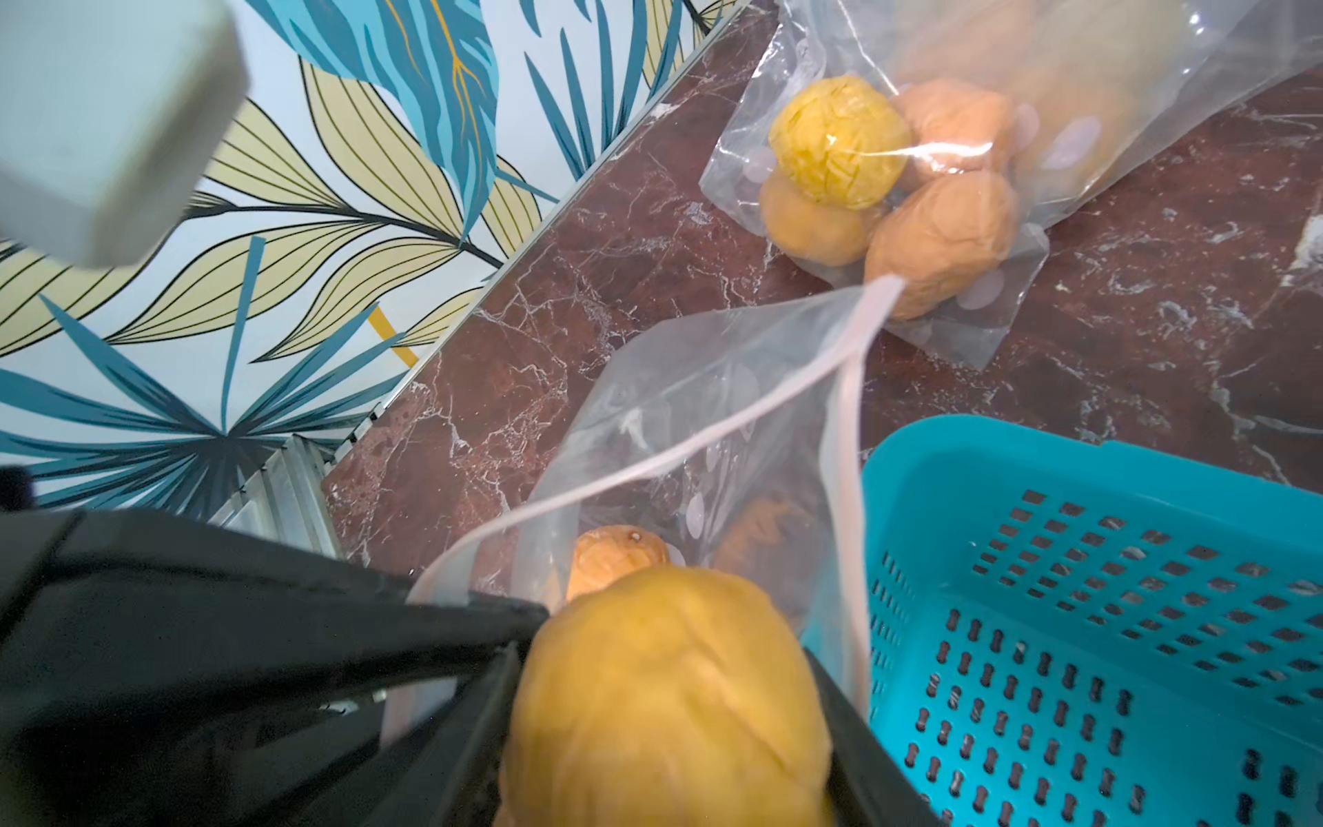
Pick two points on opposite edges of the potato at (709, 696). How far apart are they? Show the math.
Physical size ≈ 4.8 cm
Opposite edges: (516, 696), (817, 696)
Apparent size = 817 − 516 = 301 px
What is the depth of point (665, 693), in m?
0.067
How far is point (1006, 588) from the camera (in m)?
0.214
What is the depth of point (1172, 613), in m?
0.170
